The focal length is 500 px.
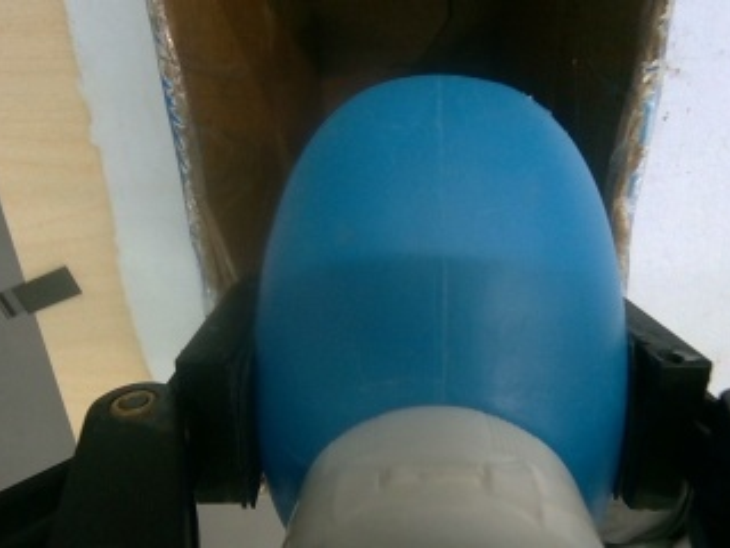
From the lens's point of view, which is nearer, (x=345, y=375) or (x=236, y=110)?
(x=345, y=375)

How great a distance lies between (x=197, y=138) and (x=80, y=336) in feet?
0.943

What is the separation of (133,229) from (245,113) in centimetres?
19.0

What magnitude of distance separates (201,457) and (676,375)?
2.82 inches

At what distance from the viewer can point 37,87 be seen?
285mm

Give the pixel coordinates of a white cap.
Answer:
[441, 480]

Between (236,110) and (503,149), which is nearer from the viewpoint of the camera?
(503,149)

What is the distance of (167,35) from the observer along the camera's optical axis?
104 millimetres

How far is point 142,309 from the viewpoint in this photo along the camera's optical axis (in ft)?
1.044

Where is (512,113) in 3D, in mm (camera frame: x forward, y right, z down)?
(82, 24, -27)

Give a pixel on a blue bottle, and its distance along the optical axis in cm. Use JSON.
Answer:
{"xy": [441, 229], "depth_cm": 7.1}

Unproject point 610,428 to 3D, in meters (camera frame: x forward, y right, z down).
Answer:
(0.073, 0.036, 0.023)

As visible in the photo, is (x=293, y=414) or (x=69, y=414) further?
(x=69, y=414)

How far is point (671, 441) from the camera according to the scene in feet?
0.247

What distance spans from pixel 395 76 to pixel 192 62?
0.160 metres

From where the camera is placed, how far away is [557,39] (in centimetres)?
14.8

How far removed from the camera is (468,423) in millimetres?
60

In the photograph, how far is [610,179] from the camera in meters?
0.110

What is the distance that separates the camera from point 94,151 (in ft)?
0.964
